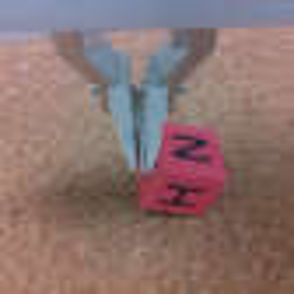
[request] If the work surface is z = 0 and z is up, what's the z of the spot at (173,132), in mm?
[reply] 36
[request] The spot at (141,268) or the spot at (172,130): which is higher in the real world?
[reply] spot at (172,130)
